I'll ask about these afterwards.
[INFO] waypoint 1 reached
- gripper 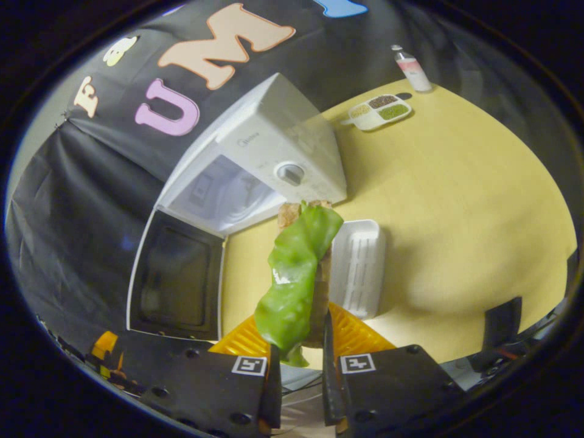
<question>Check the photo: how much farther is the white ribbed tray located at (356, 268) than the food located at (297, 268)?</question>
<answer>The front-to-back separation from the food located at (297, 268) back to the white ribbed tray located at (356, 268) is 17.7 cm.</answer>
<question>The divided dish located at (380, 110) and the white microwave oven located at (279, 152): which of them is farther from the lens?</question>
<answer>Of the divided dish located at (380, 110) and the white microwave oven located at (279, 152), the one with the larger depth is the divided dish.</answer>
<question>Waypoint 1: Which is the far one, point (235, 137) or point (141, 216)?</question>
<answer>Depth comparison of point (235, 137) and point (141, 216): the farther is point (141, 216).</answer>
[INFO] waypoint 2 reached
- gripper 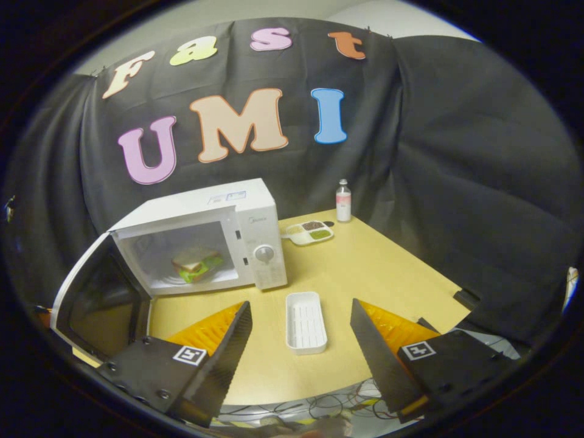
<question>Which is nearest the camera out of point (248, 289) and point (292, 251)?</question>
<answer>Depth-wise, of point (248, 289) and point (292, 251), the nearer is point (248, 289).</answer>
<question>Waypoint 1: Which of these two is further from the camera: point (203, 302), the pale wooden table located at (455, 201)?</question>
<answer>Seen from the camera, of point (203, 302) and the pale wooden table located at (455, 201) the further one is point (203, 302).</answer>
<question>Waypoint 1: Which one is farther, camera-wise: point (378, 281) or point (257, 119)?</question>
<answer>Measured from the camera, the farther of point (378, 281) and point (257, 119) is point (378, 281).</answer>
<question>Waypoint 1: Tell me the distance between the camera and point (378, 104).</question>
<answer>Point (378, 104) sits 40.3 cm from the camera.</answer>
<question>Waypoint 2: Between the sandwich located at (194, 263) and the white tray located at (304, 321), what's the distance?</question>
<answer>Straight-line distance, the sandwich located at (194, 263) to the white tray located at (304, 321): 32.9 cm.</answer>
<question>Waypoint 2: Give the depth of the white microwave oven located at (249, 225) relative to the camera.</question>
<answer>From the lens, the white microwave oven located at (249, 225) is about 38.6 cm away.</answer>
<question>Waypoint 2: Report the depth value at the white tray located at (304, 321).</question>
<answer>The camera is separated from the white tray located at (304, 321) by 35.6 cm.</answer>
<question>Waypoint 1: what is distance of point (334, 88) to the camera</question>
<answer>The distance from the camera to point (334, 88) comes out to 48.9 cm.</answer>
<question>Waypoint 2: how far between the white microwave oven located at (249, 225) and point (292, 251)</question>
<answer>The vector from the white microwave oven located at (249, 225) to point (292, 251) has a length of 28.9 cm.</answer>
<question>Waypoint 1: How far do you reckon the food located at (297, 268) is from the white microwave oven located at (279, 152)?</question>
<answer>In the real scene, the food located at (297, 268) and the white microwave oven located at (279, 152) are separated by 20.2 cm, point to point.</answer>
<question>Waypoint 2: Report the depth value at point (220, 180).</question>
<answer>In camera coordinates, point (220, 180) has a depth of 74.6 cm.</answer>
